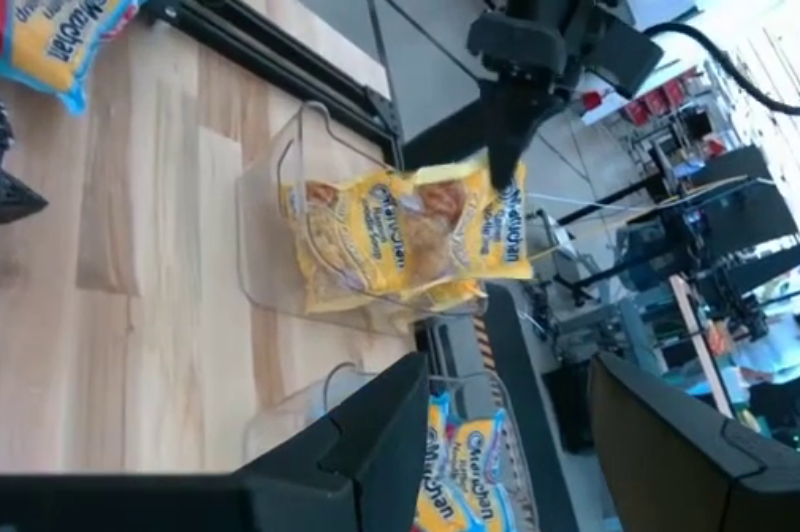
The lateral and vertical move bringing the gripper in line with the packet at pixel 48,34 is 0.295 m to the left and 0.097 m up.
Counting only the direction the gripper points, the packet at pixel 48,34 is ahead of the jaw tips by 0.280 m.
